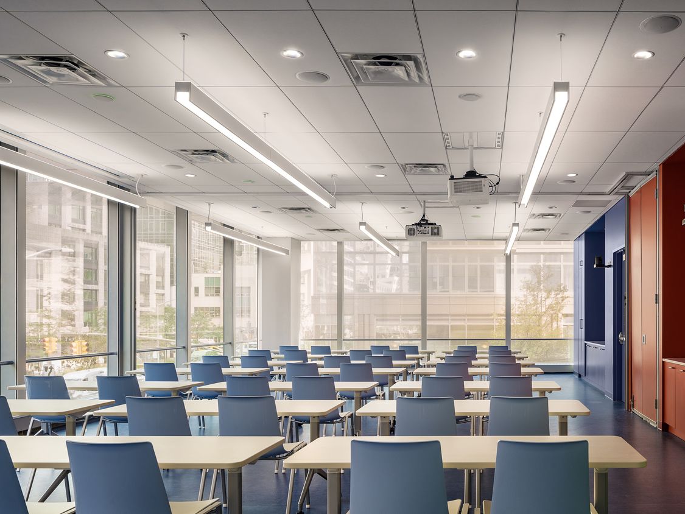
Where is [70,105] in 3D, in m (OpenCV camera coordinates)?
(-2.45, -1.37, 6.44)

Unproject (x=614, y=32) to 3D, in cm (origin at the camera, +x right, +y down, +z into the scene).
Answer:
(177, -146, 460)

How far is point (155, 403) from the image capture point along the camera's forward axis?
4.77 meters

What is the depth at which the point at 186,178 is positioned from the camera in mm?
9825

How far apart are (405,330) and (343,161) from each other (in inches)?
368

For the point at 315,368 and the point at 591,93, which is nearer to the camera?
the point at 591,93

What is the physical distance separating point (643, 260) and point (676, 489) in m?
4.60

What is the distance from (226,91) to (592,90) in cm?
303

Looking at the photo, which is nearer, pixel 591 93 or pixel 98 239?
pixel 591 93

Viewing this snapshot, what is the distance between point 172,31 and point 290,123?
7.53 feet

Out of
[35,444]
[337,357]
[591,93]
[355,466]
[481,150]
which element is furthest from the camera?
[337,357]

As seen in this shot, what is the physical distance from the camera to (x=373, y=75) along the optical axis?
5455 millimetres

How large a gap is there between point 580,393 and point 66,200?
932 cm

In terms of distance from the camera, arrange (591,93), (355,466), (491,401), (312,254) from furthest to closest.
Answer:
1. (312,254)
2. (591,93)
3. (491,401)
4. (355,466)

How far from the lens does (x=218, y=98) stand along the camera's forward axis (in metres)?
6.19

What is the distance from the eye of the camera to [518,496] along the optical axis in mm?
2919

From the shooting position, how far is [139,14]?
445 cm

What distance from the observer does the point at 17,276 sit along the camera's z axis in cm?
799

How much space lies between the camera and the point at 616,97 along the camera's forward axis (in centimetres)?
598

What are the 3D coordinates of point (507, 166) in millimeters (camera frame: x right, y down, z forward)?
(2059, -1128, 8841)

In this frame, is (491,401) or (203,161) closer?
(491,401)

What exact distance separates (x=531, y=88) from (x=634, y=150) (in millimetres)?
2770

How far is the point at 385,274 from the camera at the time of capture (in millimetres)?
17522
